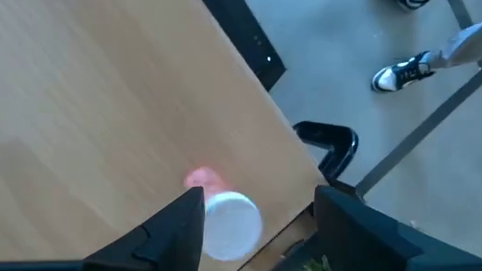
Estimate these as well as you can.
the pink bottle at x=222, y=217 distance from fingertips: 2 cm.
